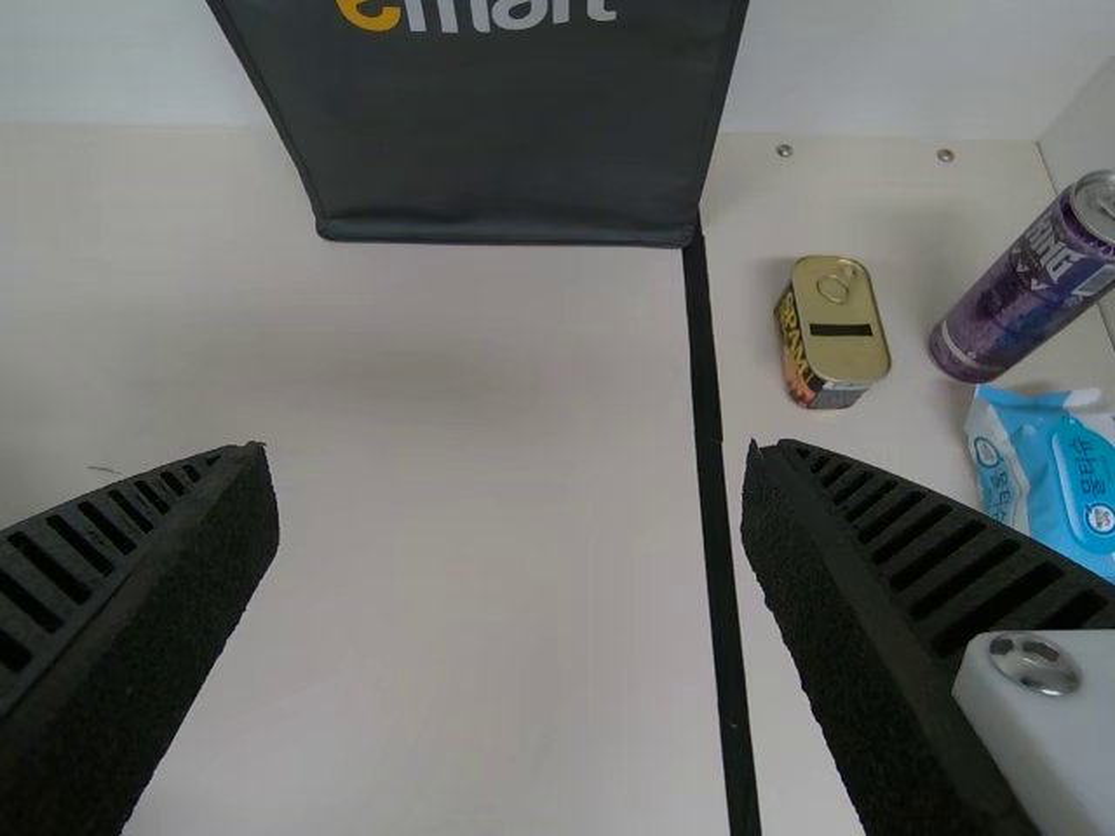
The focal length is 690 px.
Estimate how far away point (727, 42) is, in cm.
38.8
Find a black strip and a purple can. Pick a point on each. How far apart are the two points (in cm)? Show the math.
Black strip: pixel (702, 349), depth: about 50.2 cm
Purple can: pixel (1054, 270), depth: about 38.5 cm
Offset in the image plane: about 18.0 cm
Depth offset = 50.2 - 38.5 = 11.7 cm
Distance = sqrt(offset in the image plane^2 + depth offset^2) = sqrt(18.0^2 + 11.7^2) = 21.5 cm
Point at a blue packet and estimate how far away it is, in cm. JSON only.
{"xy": [1042, 448], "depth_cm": 41.4}
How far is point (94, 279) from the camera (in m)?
0.522
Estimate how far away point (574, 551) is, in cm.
43.8
